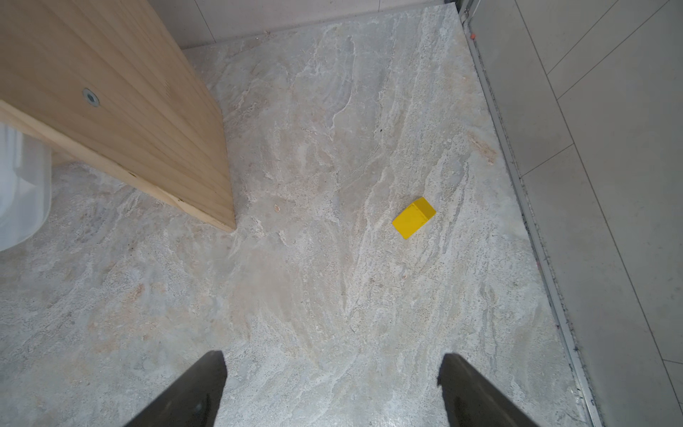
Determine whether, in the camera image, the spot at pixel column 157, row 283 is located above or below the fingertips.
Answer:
above
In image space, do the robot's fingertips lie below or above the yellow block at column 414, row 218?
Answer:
below
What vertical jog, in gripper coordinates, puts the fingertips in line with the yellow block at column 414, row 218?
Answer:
0.047 meters down
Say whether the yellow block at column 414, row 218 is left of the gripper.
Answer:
no
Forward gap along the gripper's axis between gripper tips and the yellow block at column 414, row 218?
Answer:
0.230 meters
